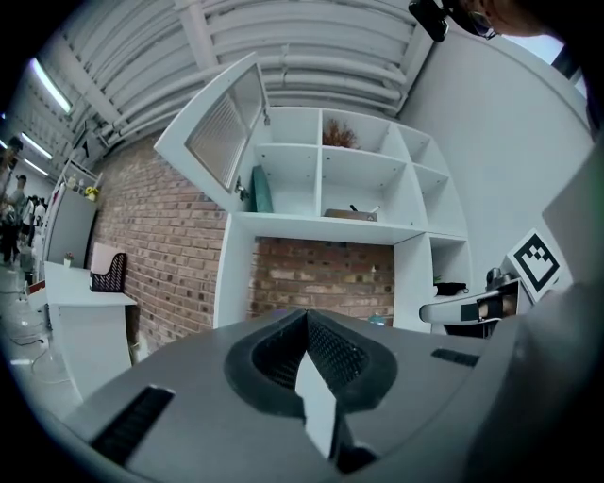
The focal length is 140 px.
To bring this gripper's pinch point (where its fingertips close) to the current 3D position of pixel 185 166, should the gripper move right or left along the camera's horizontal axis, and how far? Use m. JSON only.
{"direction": "left", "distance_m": 0.240}

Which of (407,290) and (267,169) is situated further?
(267,169)

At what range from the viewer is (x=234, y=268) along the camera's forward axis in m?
0.467

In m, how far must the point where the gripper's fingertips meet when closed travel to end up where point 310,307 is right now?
0.605

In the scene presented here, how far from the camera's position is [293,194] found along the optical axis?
71.1 centimetres

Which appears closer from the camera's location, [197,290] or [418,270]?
[418,270]

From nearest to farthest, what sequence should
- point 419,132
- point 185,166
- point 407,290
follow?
point 185,166
point 407,290
point 419,132

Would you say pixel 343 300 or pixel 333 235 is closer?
pixel 333 235

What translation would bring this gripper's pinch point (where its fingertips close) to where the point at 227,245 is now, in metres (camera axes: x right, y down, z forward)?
(-0.246, -0.033, 0.308)

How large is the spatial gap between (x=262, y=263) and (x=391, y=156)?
0.874 m

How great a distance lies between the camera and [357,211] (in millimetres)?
529

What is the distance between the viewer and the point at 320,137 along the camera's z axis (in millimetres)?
515

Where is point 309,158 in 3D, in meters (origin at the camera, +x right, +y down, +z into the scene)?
(0.023, -0.348, 0.571)

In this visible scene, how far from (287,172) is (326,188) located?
0.219 m

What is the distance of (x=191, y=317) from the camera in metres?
0.610

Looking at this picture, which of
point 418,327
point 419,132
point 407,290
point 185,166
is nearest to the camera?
point 185,166

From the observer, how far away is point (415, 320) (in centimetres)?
41.2

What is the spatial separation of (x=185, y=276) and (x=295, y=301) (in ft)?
2.100

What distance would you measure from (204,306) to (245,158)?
0.750 m

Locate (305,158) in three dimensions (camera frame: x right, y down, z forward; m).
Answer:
(0.007, -0.350, 0.567)

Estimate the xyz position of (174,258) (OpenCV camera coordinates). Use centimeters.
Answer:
(-78.0, 11.9, 68.3)

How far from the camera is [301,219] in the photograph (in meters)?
0.432

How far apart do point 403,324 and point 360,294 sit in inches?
9.77

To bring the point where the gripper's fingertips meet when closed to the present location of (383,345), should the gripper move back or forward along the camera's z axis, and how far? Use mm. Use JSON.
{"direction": "back", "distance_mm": 61}

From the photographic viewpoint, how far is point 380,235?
0.523 meters

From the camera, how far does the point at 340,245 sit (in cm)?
72.4

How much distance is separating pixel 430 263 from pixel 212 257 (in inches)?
38.73
